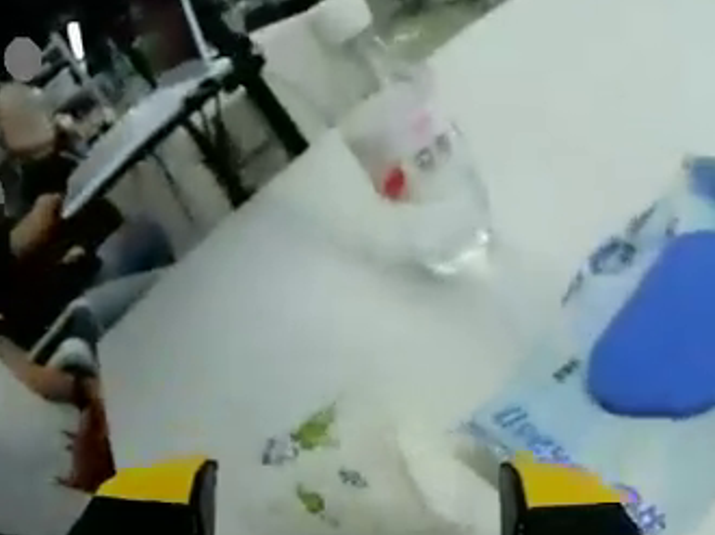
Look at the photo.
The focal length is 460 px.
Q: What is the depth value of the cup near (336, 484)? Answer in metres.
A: Approximately 0.160 metres.
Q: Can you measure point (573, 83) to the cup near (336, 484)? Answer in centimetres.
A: Somewhere around 39.7 centimetres.
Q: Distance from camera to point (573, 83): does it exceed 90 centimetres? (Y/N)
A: N
